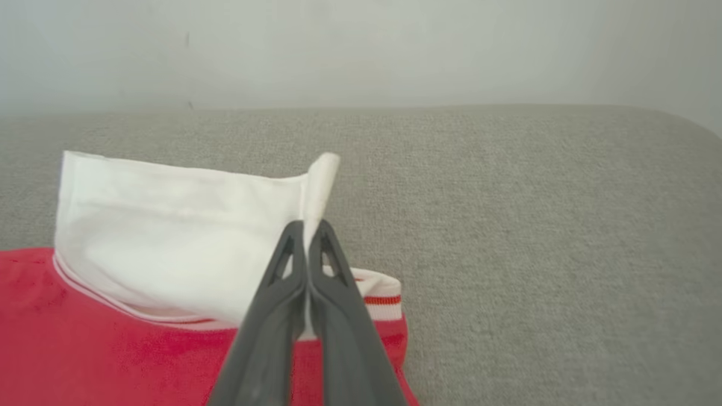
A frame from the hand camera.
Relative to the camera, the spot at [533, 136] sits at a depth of two hundred eighty-eight millimetres.
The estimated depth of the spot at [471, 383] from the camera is one hundred fifty-nine millimetres.
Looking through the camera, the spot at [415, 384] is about one hundred fifty-seven millimetres away.
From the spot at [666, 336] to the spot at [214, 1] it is four hundred sixty-eight millimetres.
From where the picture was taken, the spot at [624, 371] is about one hundred sixty-seven millimetres away.
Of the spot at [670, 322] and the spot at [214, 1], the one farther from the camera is the spot at [214, 1].
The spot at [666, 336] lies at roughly one hundred seventy-nine millimetres from the camera.
